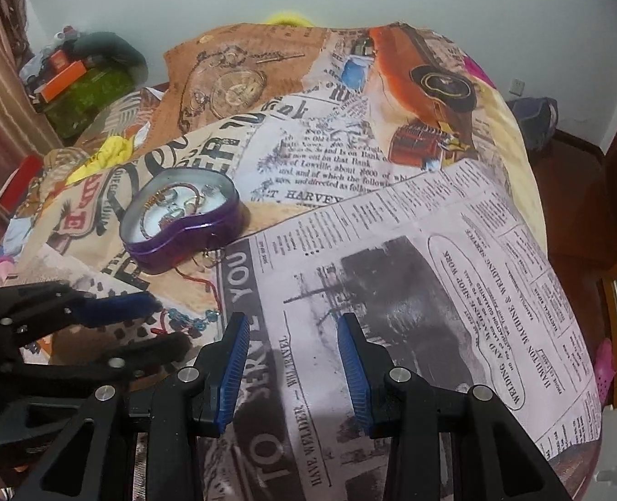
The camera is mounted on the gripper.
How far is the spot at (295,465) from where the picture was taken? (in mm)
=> Somewhere near 103 mm.
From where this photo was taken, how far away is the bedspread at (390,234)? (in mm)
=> That's 201 mm.
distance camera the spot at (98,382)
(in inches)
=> 3.5 in from the camera.
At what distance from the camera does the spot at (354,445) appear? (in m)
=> Its depth is about 0.110 m.
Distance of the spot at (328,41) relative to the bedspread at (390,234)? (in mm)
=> ~650 mm
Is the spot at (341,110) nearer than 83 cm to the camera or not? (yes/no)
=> yes
